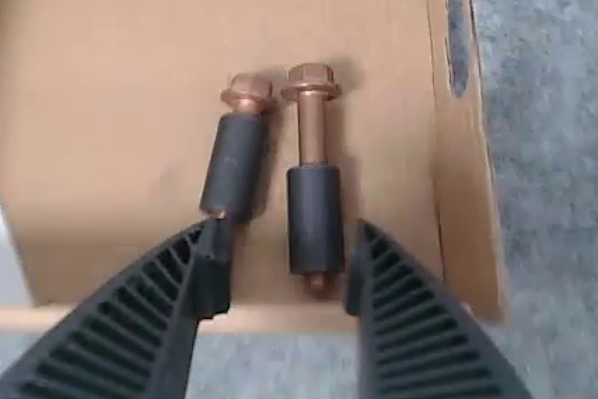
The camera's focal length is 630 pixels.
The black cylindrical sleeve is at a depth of 20 centimeters.
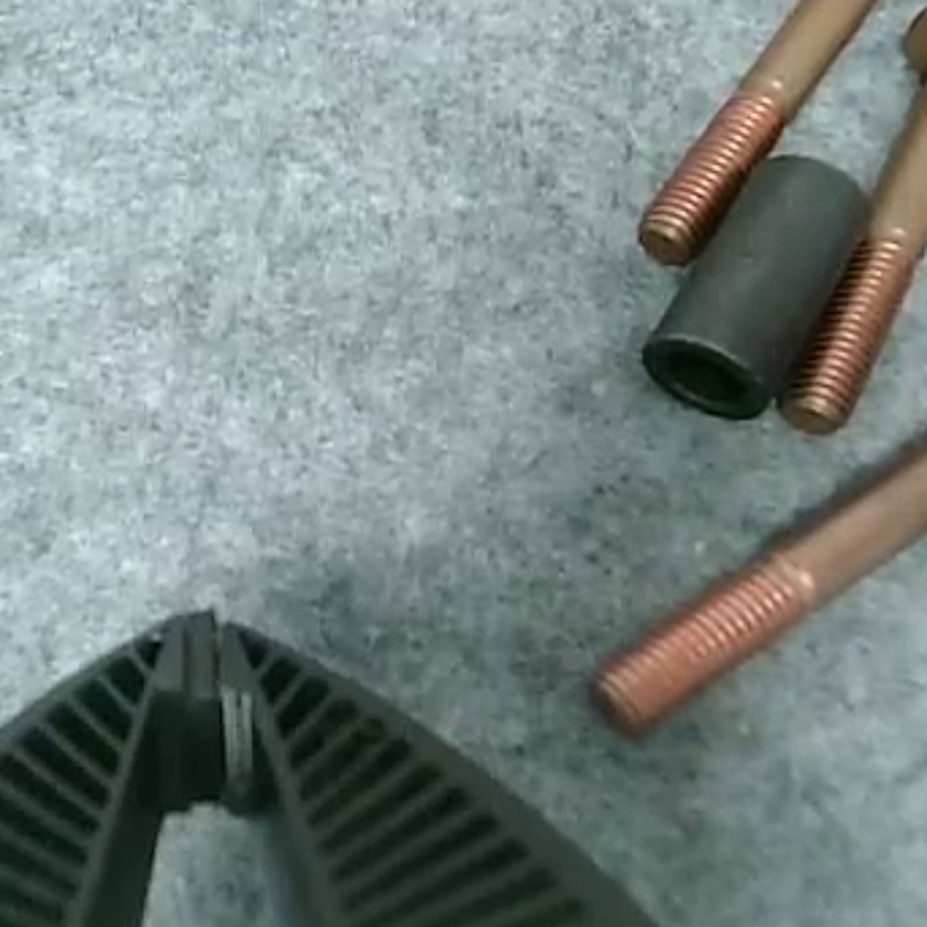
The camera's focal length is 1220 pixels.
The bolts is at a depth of 15 centimeters.
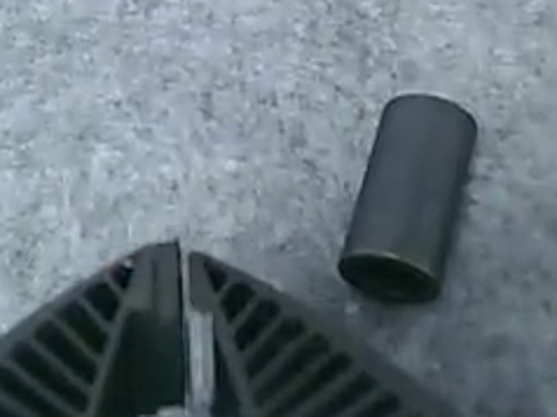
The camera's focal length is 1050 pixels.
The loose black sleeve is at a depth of 18 centimeters.
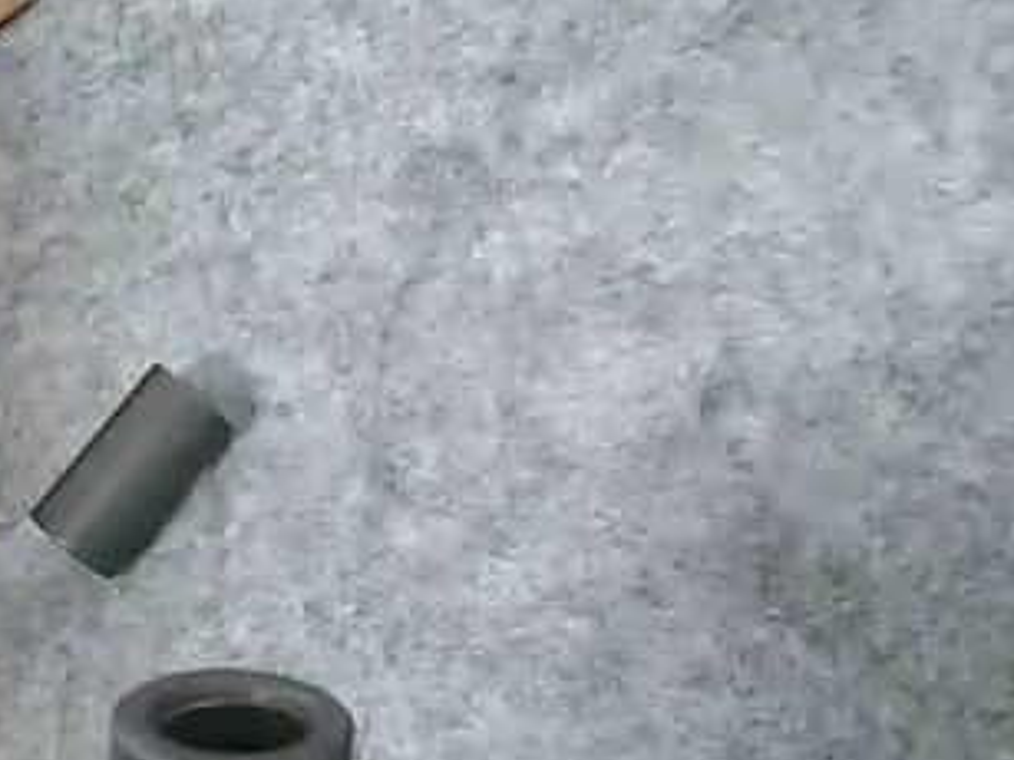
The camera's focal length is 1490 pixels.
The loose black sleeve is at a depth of 25 centimeters.
